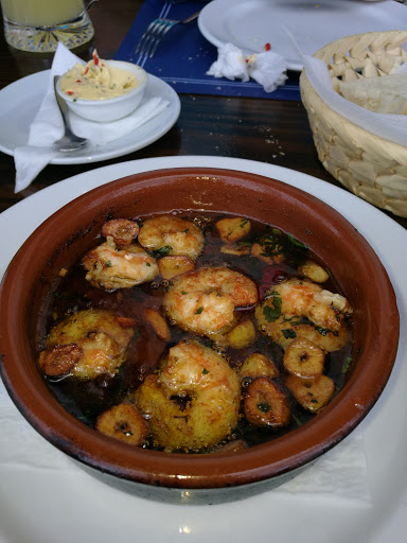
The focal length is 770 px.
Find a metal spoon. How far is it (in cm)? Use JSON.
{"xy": [69, 134], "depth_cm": 66.8}
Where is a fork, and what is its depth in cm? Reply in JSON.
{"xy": [158, 34], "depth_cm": 86.7}
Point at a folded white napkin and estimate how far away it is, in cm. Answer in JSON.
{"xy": [80, 125], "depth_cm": 68.2}
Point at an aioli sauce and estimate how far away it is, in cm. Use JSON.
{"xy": [96, 81], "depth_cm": 70.4}
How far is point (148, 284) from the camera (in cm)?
52.7
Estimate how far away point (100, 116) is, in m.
0.683
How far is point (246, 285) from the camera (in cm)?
51.7
